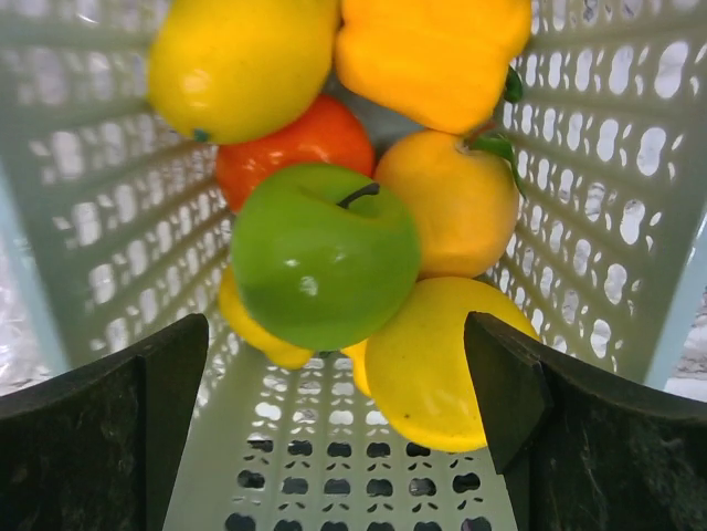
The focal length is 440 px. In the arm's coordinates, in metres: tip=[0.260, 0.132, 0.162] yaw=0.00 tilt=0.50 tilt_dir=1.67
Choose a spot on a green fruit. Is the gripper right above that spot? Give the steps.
Green fruit: pixel (325, 249)
Going straight down, the gripper lands at: (338, 303)
Gap right in the image: about -0.005 m
Gap up in the image: about 0.020 m
Image right, in the arm's axes = (cos(yaw), sin(yaw)) = (cos(0.00), sin(0.00)) = (1.000, 0.000)
Image up, in the arm's axes = (-sin(yaw), cos(yaw)) = (0.000, 1.000)
Move = gap right * image right + gap up * image up = -0.005 * (1.000, 0.000) + 0.020 * (0.000, 1.000) = (-0.005, 0.020) m
Target = tip + move = (0.260, 0.132) + (-0.005, 0.020) = (0.255, 0.152) m
Distance to move = sqrt((-0.005)^2 + 0.020^2) = 0.021 m
Lined up (within 0.02 m)? 0.021 >= 0.02, so no
